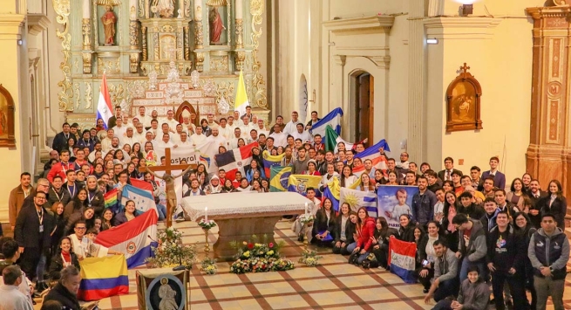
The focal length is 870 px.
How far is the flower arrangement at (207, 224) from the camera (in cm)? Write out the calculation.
Endpoints: (197, 223), (216, 225)
Real size ~ 30.4 cm
Size in pixels = sqrt((216 - 197)**2 + (225 - 223)**2) = 19 px
Distance from the camera = focal length * real size / size in pixels = 870 * 30.4 / 19 = 1392.0 cm
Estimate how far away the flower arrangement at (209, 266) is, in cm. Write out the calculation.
Endpoints: (208, 257), (208, 274)
Real size ~ 28.4 cm
Size in pixels = 274 - 257 = 17 px
Distance from the camera = focal length * real size / size in pixels = 870 * 28.4 / 17 = 1453.4 cm
